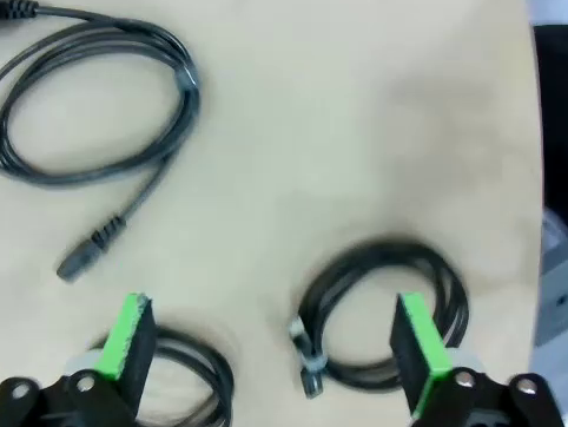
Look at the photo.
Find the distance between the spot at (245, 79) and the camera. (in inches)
It's roughly 10.7 inches from the lens.
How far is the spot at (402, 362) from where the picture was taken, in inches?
About 5.2 inches.
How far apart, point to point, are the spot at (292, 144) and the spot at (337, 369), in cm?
That's roughly 20.0 centimetres.
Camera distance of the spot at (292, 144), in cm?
Roughly 29.2 centimetres.
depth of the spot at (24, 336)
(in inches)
Estimated at 12.1 inches.
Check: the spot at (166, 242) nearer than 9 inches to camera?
Nope.
